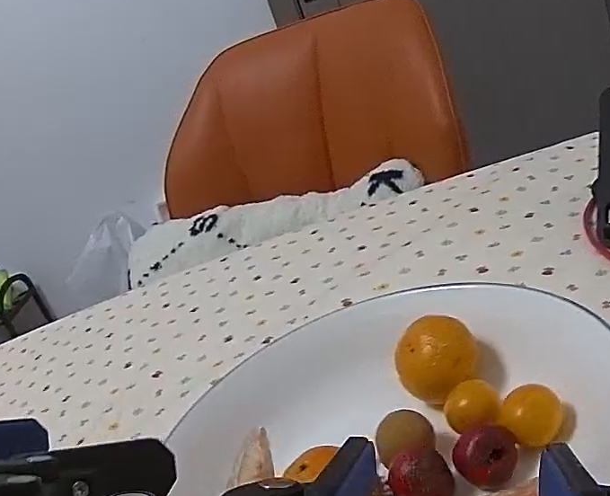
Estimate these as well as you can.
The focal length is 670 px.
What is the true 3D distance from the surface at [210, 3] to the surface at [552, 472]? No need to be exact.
Roughly 1736 millimeters.
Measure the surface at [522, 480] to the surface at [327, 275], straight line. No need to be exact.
Roughly 272 millimeters.
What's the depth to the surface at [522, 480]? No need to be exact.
Roughly 231 millimeters.
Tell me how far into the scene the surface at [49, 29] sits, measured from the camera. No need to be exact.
Roughly 1724 millimeters.
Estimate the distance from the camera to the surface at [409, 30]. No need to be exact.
Roughly 758 millimeters.
